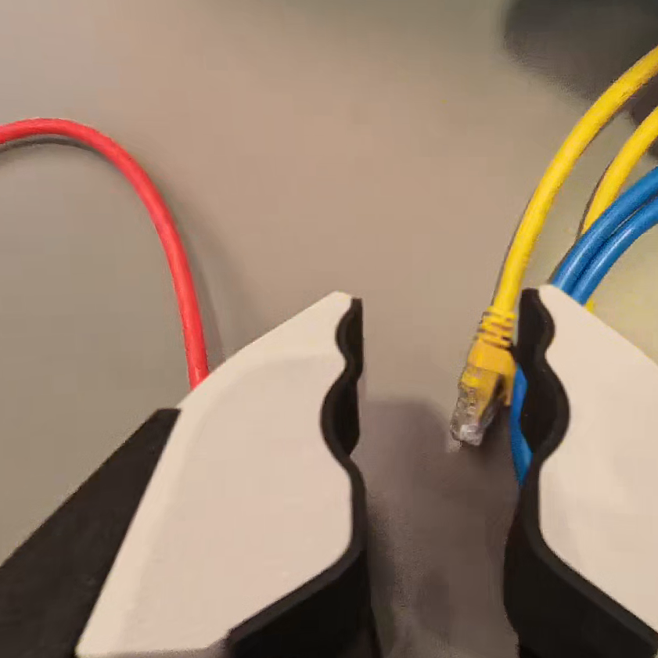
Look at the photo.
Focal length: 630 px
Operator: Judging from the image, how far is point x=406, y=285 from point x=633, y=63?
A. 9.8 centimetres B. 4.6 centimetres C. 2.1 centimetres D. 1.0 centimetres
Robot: A
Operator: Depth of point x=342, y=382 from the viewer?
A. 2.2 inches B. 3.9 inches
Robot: B
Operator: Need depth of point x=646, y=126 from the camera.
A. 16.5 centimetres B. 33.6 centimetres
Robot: A
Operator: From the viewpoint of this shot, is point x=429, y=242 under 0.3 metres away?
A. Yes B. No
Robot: A
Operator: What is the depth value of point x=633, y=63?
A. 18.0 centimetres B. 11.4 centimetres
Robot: A
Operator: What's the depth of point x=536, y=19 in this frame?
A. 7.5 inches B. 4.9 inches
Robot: A
